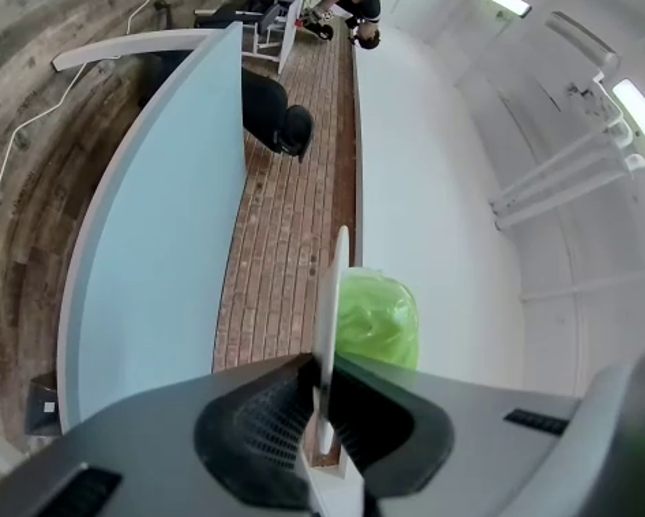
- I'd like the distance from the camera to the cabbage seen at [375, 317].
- roughly 0.112 m
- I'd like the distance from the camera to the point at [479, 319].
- roughly 1.158 m
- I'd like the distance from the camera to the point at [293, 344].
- roughly 0.942 m
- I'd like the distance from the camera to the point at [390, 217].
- roughly 1.127 m
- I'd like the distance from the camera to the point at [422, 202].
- roughly 1.241 m
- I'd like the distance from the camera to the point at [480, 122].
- roughly 1.878 m
